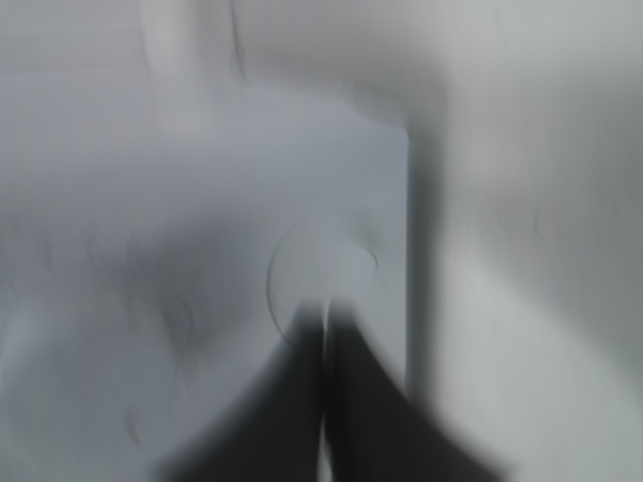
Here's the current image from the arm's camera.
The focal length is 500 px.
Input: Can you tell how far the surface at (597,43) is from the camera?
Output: 10.5 cm
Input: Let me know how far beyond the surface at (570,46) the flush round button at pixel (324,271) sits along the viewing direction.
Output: 3.4 cm
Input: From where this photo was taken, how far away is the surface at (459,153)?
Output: 15.2 cm
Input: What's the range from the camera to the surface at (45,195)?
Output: 11.0 cm
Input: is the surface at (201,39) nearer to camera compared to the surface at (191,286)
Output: no
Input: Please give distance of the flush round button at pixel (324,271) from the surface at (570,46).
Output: 8.3 cm
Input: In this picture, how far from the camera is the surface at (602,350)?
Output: 11.7 cm
